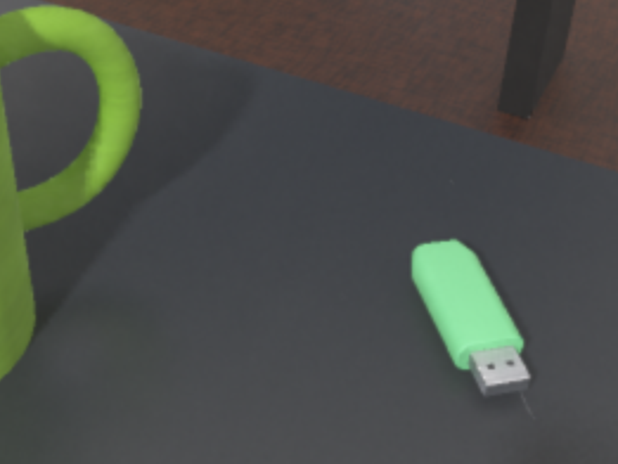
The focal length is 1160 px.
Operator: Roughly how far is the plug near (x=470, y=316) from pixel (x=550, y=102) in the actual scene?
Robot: 182.0 centimeters
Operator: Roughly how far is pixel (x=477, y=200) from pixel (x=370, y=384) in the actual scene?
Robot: 8.6 centimeters
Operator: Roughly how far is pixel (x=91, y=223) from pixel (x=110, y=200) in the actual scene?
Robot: 1.2 centimeters
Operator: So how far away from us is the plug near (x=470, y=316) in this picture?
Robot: 29.5 centimeters
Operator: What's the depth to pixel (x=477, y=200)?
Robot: 35.1 centimeters
